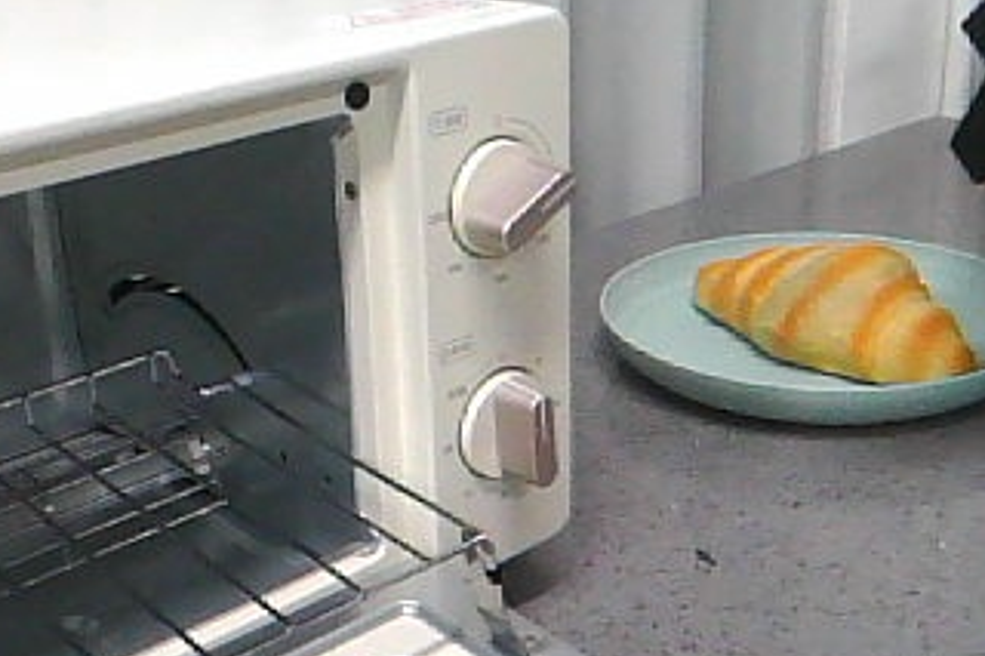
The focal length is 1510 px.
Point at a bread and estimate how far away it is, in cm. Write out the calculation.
Location: (851, 309)
Endpoints: (703, 311), (946, 311)
Span in the image = 946 - 703 = 243 px
Actual span: about 11.3 cm
Depth = focal length * actual span / span in the image = 1510 * 11.3 / 243 = 70.2 cm
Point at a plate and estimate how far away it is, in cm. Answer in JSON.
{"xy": [687, 352], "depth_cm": 69.2}
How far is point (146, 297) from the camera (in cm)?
52.4
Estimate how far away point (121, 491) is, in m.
0.52
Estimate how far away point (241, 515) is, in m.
0.49
